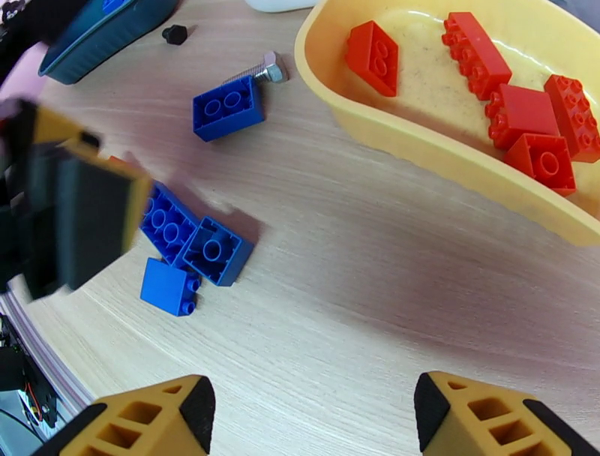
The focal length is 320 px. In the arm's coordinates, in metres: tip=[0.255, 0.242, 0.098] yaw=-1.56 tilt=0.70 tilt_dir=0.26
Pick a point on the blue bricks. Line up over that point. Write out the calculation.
Blue bricks: at (217, 251)
Going straight down, the gripper lands at: (346, 349)
Offset right in the picture ≈ -0.076 m
Offset up in the picture ≈ 0.060 m
Picture right, in the arm's axes = (cos(yaw), sin(yaw)) = (cos(-1.56), sin(-1.56)) = (0.011, -1.000)
Picture up, in the arm's axes = (-sin(yaw), cos(yaw)) = (1.000, 0.011)
Move = offset right * picture right + offset up * picture up = -0.076 * (0.011, -1.000) + 0.060 * (1.000, 0.011) = (0.059, 0.077) m
New position = tip + move = (0.255, 0.242) + (0.059, 0.077) = (0.314, 0.319) m
Length of the move = sqrt(0.059^2 + 0.077^2) = 0.097 m
Lined up before moving (within 0.02 m)? 0.097 >= 0.02, so no
